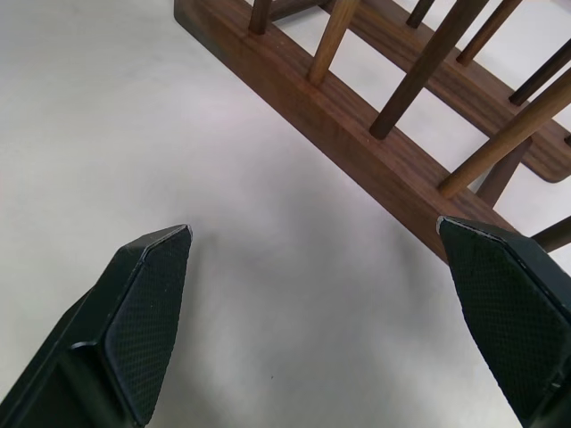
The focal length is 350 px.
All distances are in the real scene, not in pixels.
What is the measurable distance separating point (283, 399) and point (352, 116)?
0.112 meters

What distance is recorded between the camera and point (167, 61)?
16.2cm

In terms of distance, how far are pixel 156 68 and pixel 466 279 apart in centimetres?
14.9

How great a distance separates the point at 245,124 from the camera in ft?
0.505

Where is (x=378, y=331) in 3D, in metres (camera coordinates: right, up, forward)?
(0.033, -0.039, 0.117)

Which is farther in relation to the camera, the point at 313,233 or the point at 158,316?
the point at 313,233

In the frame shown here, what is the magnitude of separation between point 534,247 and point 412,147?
85 mm

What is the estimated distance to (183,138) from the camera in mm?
140

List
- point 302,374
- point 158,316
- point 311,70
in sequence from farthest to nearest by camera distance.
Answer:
point 311,70 → point 302,374 → point 158,316

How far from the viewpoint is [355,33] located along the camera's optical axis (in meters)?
0.223

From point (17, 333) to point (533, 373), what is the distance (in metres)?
0.119

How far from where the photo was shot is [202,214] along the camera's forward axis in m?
0.124

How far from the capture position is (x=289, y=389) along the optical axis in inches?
4.00

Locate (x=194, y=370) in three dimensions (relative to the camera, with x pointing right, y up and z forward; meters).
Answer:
(-0.024, -0.044, 0.098)

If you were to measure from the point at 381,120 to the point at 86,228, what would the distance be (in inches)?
4.51

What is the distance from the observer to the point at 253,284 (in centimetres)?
11.5

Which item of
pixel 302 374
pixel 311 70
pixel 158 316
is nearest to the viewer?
pixel 158 316

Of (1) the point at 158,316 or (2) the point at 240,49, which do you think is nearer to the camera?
(1) the point at 158,316

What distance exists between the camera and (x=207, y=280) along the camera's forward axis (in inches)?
4.42

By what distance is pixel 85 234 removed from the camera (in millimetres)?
110

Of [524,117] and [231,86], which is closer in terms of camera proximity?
[524,117]

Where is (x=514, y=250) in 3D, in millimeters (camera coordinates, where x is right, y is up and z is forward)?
(48, -8, 71)

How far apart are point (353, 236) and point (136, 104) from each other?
10.2cm
